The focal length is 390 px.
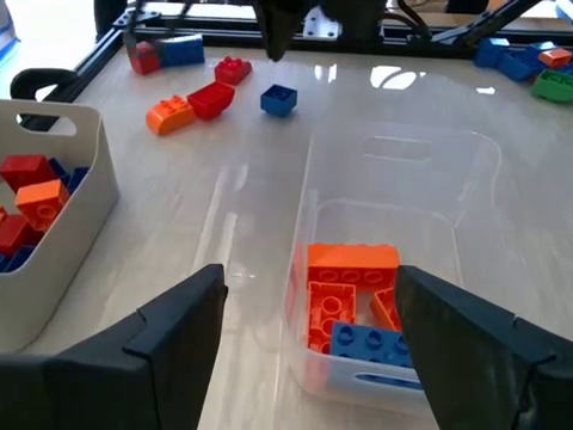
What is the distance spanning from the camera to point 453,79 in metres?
0.52

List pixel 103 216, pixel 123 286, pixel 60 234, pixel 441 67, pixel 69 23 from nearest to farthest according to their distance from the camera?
pixel 60 234, pixel 123 286, pixel 103 216, pixel 441 67, pixel 69 23

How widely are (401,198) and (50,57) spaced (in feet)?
9.09

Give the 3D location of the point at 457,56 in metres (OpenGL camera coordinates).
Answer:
(0.241, 0.223, -0.559)

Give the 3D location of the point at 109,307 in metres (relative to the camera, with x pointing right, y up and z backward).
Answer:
(-0.134, -0.070, -0.282)

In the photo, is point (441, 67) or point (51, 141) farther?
point (441, 67)

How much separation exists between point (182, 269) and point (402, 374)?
189mm

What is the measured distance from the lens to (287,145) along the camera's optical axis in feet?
1.38

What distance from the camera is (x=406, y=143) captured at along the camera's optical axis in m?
0.31

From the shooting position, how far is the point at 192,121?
1.456 feet

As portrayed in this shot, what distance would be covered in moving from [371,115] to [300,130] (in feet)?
0.30

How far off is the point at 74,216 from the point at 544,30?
2.217 feet

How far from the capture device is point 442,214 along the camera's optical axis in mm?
352

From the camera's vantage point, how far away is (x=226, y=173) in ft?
1.27

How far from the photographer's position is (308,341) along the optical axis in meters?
0.25

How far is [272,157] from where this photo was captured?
40.7cm

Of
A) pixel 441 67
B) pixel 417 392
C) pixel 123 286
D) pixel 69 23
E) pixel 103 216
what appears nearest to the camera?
pixel 417 392

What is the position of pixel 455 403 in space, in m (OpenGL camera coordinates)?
(0.033, -0.037, -0.078)

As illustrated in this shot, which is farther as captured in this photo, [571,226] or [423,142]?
[571,226]

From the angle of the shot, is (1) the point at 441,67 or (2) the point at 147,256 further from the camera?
(1) the point at 441,67

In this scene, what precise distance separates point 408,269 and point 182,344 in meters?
0.06

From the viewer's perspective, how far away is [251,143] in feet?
1.38

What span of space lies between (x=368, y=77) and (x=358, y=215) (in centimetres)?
25.6
